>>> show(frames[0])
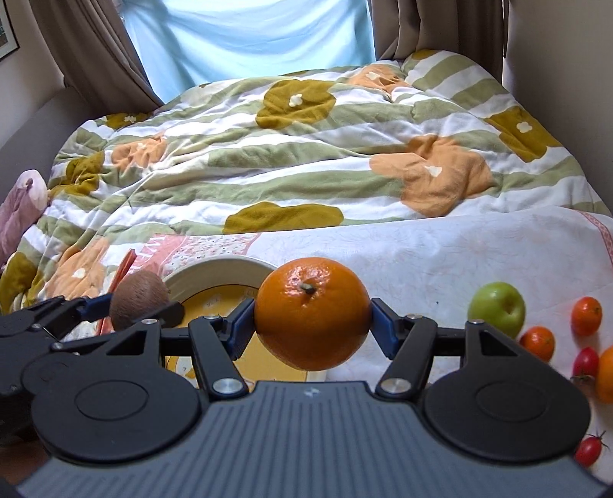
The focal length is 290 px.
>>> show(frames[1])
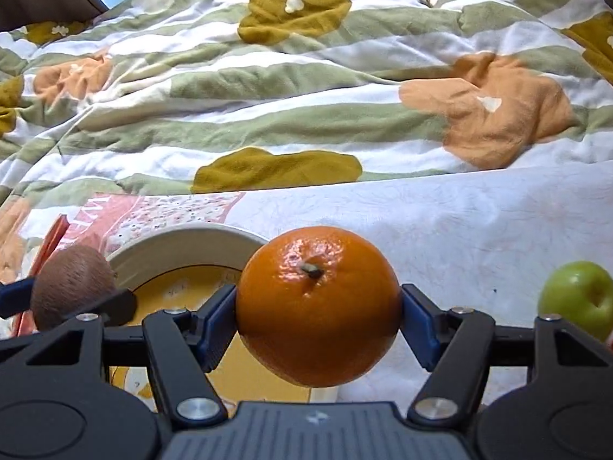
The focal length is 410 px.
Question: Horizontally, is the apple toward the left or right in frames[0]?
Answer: right

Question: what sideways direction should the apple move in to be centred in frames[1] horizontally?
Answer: left

